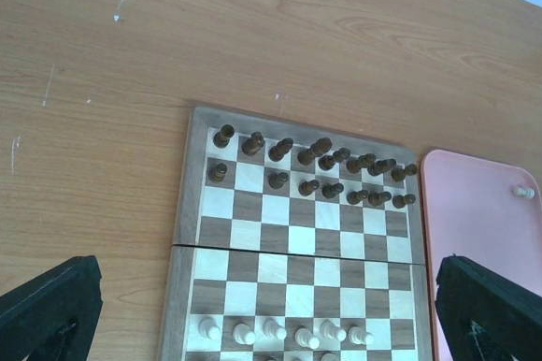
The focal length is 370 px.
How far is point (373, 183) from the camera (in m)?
0.43
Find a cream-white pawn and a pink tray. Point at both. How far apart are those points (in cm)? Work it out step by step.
Cream-white pawn: pixel (304, 338), depth ≈ 33.9 cm
Pink tray: pixel (478, 221), depth ≈ 50.2 cm
Difference across the image ≈ 27.0 cm
Depth difference = 50.2 − 33.9 = 16.3 cm
Straight-line distance = √(difference across the image² + depth difference²) = √(27.0² + 16.3²) = 31.5 cm
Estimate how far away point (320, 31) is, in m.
0.51
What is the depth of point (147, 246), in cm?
35.0
